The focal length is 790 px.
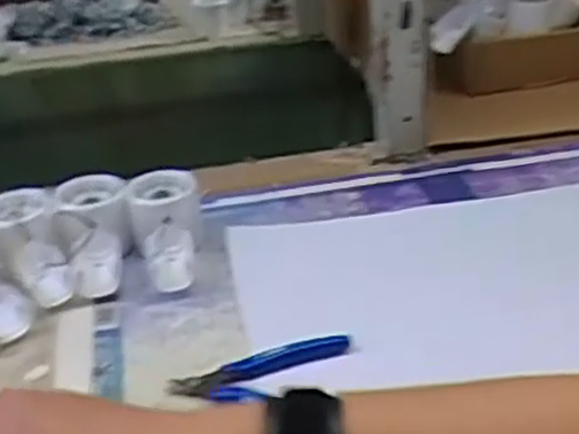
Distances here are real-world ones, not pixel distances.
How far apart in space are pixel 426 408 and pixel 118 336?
302 millimetres

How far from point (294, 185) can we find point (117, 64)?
538 mm

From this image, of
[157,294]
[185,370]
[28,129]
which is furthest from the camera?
[28,129]

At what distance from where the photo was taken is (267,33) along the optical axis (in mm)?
1206

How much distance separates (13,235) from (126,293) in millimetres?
99

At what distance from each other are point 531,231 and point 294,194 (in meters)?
0.221

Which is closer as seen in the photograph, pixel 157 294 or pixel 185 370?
pixel 185 370

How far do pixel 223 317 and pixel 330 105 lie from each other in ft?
1.545

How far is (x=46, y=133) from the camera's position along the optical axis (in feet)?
3.480

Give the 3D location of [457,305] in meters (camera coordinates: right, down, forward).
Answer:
(0.155, 0.082, 0.725)

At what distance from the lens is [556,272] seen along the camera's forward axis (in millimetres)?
714

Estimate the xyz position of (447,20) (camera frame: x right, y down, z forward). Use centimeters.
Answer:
(18.5, -23.1, 92.3)

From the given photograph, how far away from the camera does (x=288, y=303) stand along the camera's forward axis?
71.1 cm

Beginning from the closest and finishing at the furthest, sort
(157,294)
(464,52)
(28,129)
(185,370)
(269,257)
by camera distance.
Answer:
(185,370) → (157,294) → (269,257) → (464,52) → (28,129)

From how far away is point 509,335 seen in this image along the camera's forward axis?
732 millimetres

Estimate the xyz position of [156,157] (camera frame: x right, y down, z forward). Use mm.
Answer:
(-184, -82, 1102)

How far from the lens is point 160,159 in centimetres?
110.1

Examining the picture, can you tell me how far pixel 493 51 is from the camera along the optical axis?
0.930m

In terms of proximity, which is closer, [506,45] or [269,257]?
[269,257]

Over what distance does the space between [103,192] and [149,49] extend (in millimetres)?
600

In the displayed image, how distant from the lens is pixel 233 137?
1.063m

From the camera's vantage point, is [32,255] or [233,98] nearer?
[32,255]

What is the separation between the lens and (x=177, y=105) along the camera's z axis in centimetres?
98.8
